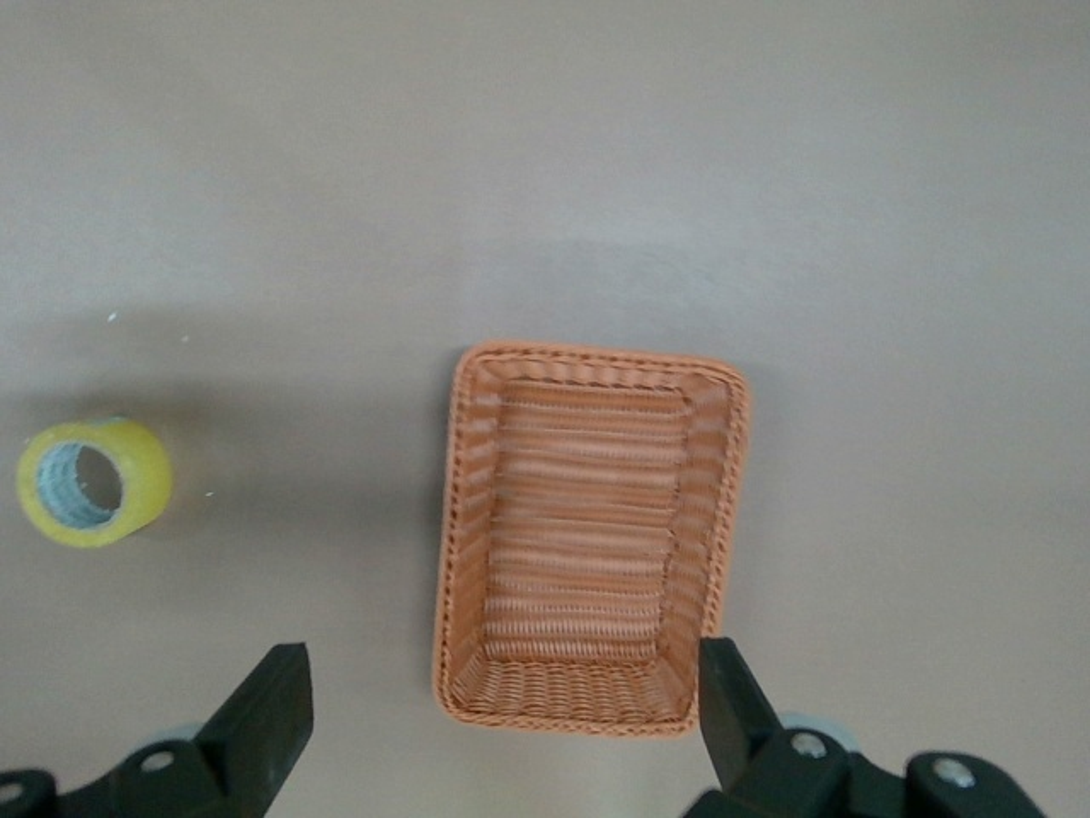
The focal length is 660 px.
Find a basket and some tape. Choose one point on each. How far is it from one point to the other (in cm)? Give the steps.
Basket: pixel (596, 459), depth ≈ 59.8 cm
Tape: pixel (58, 501), depth ≈ 56.5 cm
Difference across the image ≈ 47.0 cm
Depth difference = 59.8 - 56.5 = 3.3 cm
Total distance = √(difference across the image² + depth difference²) = √(47.0² + 3.3²) = 47.1 cm
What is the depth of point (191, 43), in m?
0.547
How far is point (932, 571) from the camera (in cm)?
61.9
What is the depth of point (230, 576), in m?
0.614
